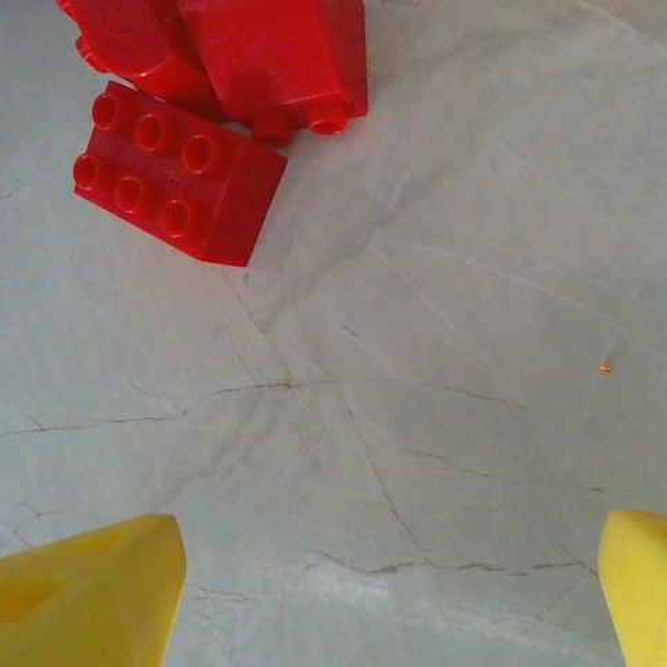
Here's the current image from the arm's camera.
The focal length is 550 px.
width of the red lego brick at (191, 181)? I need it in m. about 0.031 meters
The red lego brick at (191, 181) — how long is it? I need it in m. about 0.050 meters
